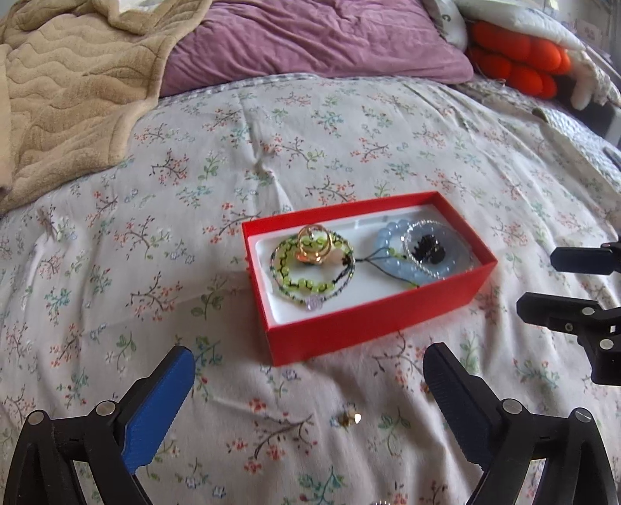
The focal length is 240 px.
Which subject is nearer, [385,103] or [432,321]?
[432,321]

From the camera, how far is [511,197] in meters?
0.317

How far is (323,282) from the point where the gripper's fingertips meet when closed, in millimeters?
71

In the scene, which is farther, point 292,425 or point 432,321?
point 432,321

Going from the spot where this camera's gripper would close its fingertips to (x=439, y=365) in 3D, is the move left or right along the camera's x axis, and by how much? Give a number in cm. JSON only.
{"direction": "right", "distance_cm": 4.4}

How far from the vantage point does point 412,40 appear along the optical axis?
21.05 inches

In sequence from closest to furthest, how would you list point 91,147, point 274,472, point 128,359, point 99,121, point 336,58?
1. point 274,472
2. point 128,359
3. point 91,147
4. point 99,121
5. point 336,58

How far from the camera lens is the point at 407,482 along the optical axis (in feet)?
0.455

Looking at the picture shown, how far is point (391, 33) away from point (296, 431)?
792 mm

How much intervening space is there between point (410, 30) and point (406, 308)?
0.743 m

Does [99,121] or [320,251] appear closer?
[320,251]

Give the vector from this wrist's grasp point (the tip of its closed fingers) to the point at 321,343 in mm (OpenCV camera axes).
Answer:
(7, 20, 52)

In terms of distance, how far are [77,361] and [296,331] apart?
0.218m

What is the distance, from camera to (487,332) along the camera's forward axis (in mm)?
207

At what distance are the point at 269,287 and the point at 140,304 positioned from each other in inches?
5.02

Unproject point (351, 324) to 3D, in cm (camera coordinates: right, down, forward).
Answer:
(2.5, 4.0, 17.5)

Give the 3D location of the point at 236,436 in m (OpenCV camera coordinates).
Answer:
(-0.049, 0.115, 0.158)

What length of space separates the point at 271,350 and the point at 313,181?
0.700 ft

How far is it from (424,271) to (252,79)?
49.0cm

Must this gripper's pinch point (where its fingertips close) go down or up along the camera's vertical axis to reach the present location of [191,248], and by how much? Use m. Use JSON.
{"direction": "up", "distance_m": 0.047}

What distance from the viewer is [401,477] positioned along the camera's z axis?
0.142 m

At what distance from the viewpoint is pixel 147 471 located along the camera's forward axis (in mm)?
133

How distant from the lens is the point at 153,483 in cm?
12.8

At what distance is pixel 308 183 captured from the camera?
12.58 inches

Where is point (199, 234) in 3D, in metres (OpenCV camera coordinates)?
(-0.111, -0.027, 0.268)

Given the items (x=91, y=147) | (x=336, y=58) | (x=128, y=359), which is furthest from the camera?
(x=336, y=58)

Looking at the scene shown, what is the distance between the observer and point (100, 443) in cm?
4.7
